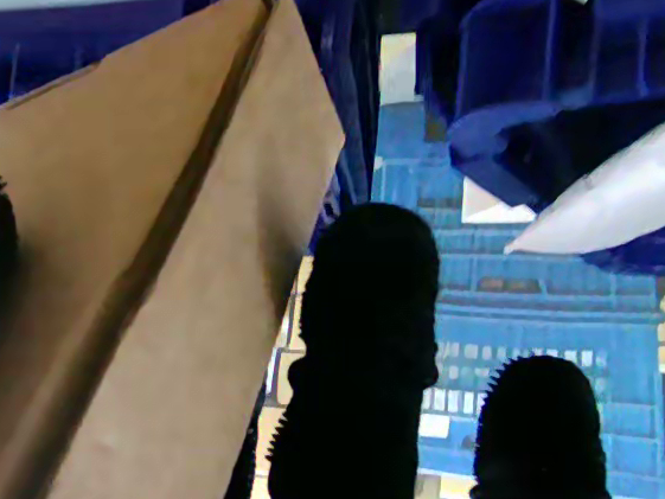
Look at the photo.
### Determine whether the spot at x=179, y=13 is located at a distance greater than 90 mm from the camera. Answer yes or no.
Yes.

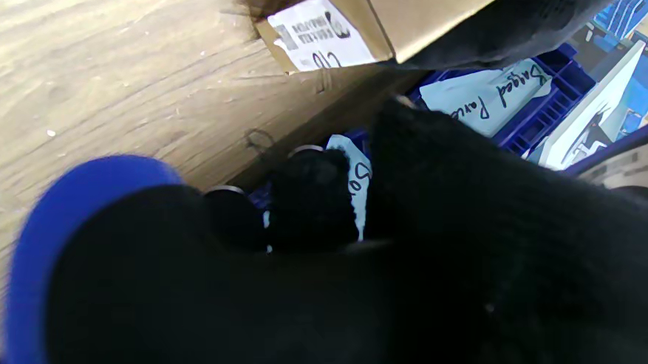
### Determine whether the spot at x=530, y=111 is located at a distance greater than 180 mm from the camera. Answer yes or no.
Yes.

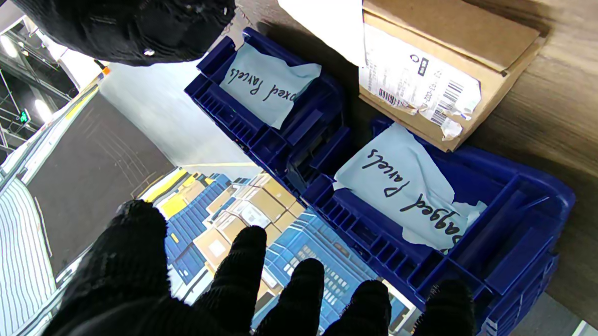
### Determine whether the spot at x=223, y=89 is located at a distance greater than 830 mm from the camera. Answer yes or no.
No.

